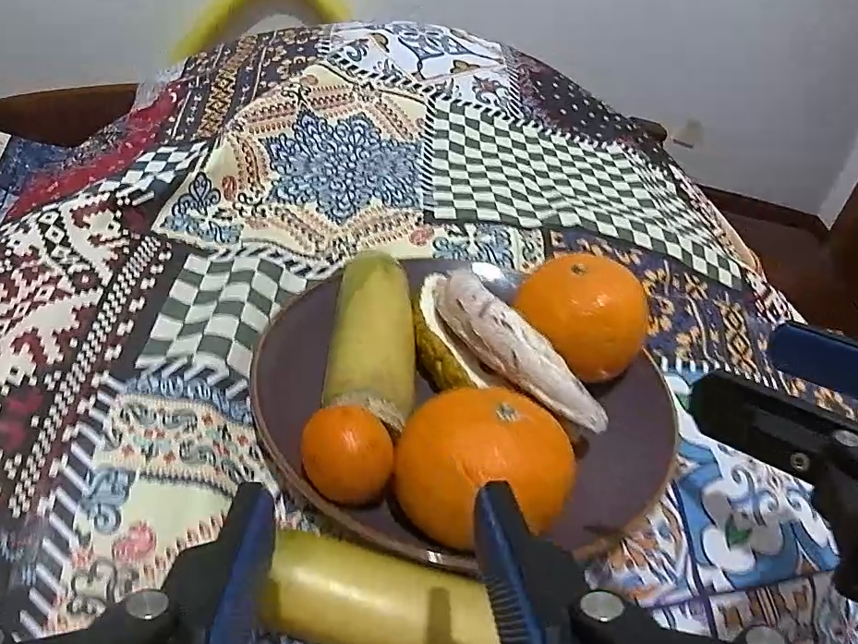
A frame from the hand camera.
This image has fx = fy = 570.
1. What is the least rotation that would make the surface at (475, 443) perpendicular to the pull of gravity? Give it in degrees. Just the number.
16
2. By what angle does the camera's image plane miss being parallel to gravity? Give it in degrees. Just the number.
42
